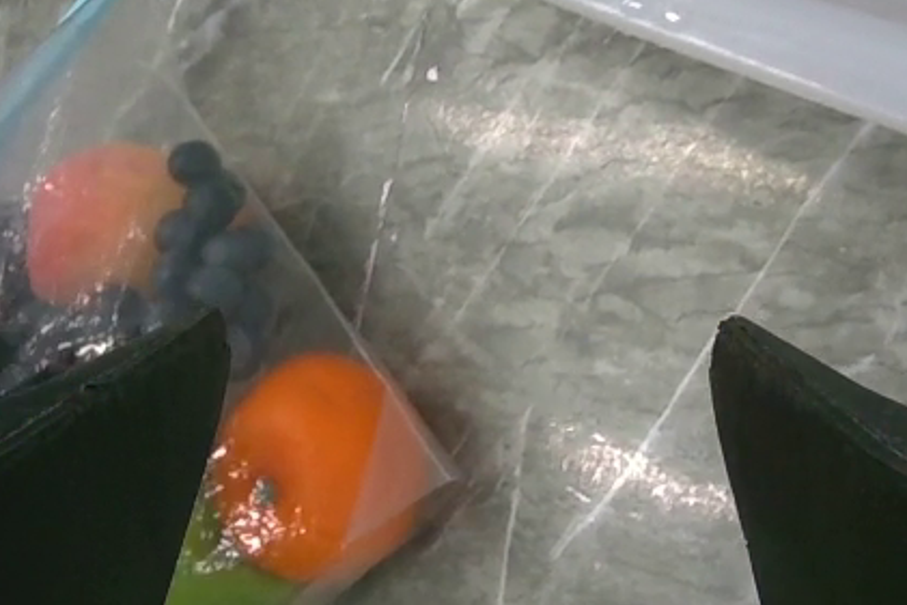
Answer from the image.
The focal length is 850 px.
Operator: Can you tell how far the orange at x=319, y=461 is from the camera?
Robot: 26.1 cm
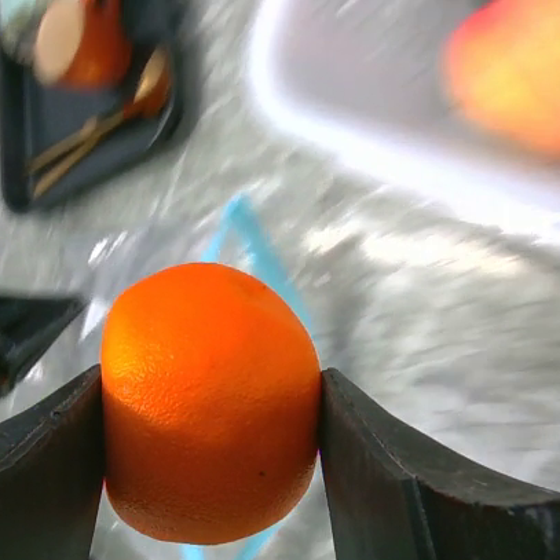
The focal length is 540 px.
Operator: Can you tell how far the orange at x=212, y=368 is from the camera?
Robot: 12.2 cm
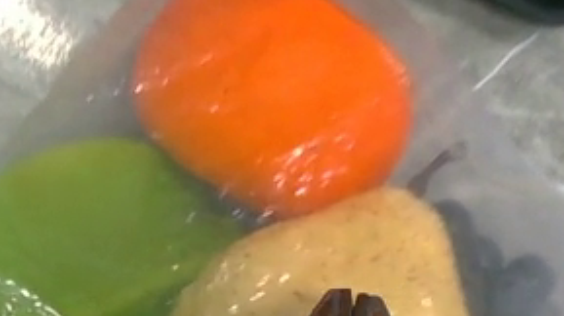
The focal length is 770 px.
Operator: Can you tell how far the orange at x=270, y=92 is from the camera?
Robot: 18.2 cm
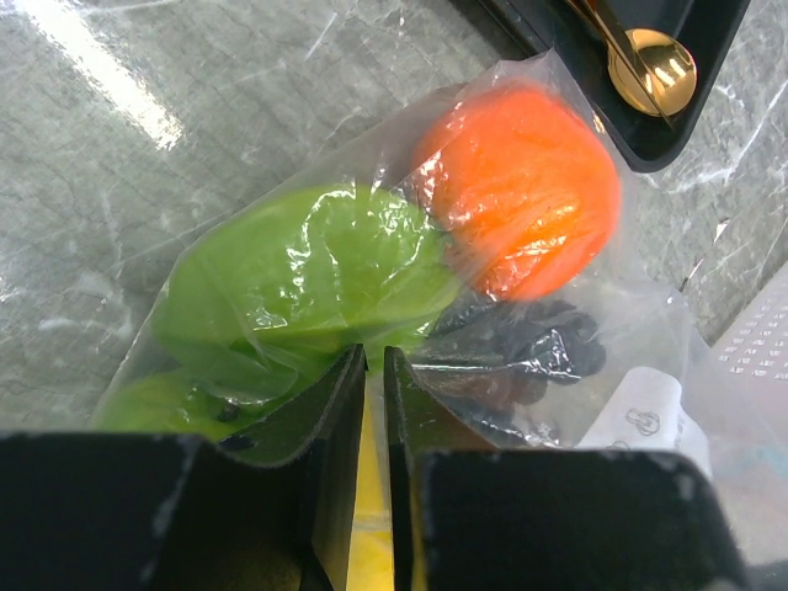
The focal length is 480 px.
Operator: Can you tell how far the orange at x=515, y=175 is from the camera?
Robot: 14.2 cm
